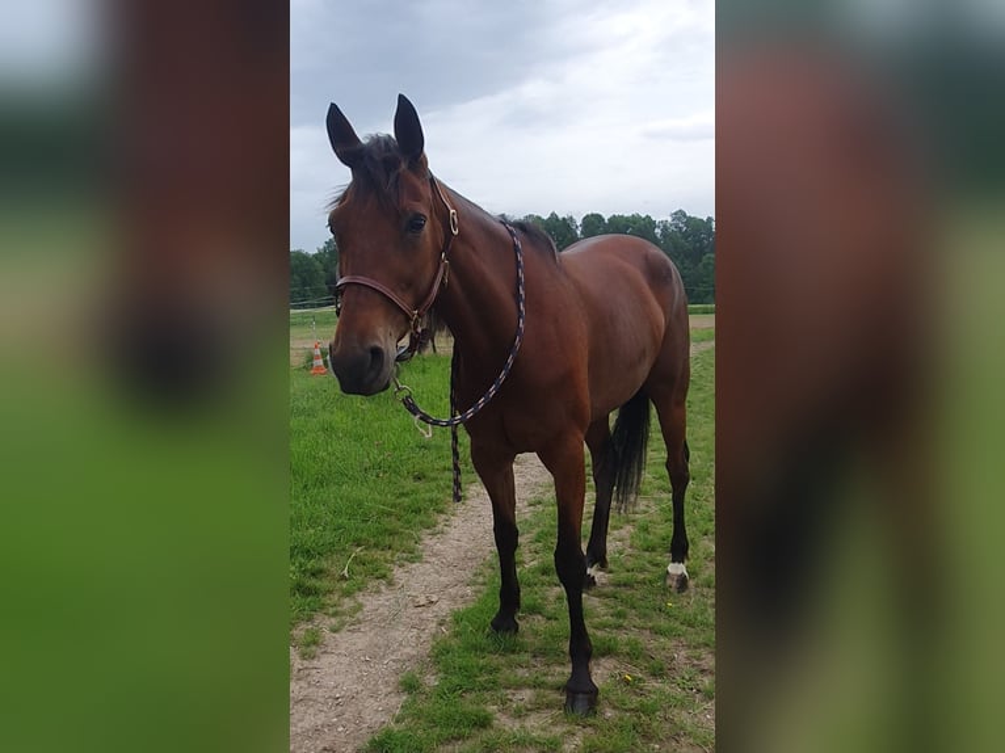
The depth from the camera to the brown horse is 2.38 m.
